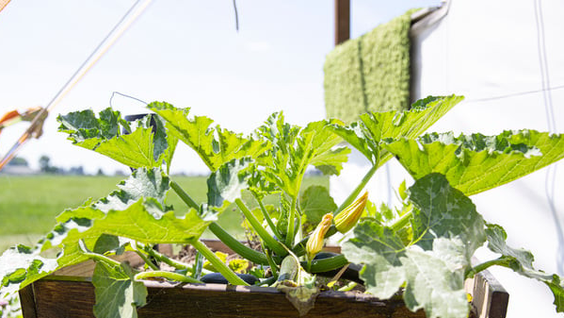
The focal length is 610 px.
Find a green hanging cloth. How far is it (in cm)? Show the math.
Position in the image: (370, 72)
Edges: (330, 116), (415, 9)
Apparent size = √((415 − 330)² + (116 − 9)²) = 137 px
Actual size ≈ 38.0 cm
Distance from the camera = focal length × actual size / apparent size = 610 × 38.0 / 137 = 169.2 cm
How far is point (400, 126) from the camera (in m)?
0.512
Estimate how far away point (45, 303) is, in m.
0.522
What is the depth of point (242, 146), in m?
0.540
